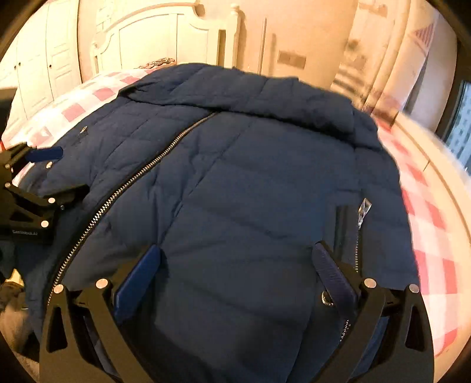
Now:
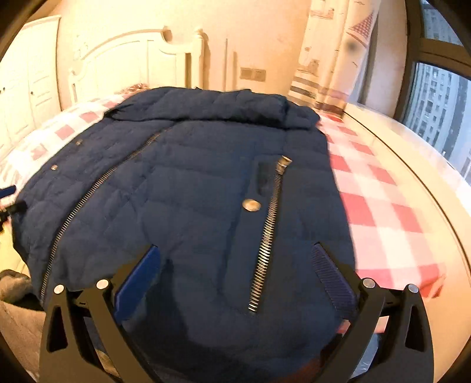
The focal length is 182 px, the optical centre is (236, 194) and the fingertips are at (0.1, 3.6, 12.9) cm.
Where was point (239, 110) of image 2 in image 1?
[301, 111]
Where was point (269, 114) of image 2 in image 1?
[341, 125]
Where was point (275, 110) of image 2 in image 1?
[347, 120]
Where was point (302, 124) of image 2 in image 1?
[372, 142]
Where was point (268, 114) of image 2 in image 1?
[340, 125]
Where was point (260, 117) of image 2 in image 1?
[329, 127]
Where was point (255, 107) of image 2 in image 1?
[323, 112]
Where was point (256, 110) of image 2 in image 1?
[325, 116]
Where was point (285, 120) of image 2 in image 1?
[355, 134]
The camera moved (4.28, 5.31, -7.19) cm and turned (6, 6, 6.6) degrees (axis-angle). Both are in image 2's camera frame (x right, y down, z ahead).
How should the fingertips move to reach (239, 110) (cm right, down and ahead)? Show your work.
Match in image 1: (301, 111)
Lens distortion: too large to triangulate
Depth ≈ 29.4 cm
Right of the camera ≈ 0.5 cm
Down from the camera ≈ -14.6 cm
From the fingertips = (right, down, depth) - fingertips = (0.5, -14.6, 29.4) - (0.1, 3.6, 12.9) = (0.4, -18.2, 16.5) cm
Would closing now pinch that exact spot? no
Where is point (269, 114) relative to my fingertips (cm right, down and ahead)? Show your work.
Match in image 1: (341, 125)
Lens distortion: too large to triangulate
Depth ≈ 28.5 cm
Right of the camera ≈ 5.5 cm
Down from the camera ≈ -13.5 cm
From the fingertips = (right, down, depth) - fingertips = (5.5, -13.5, 28.5) - (0.1, 3.6, 12.9) = (5.4, -17.1, 15.6) cm
Would closing now pinch that exact spot? no
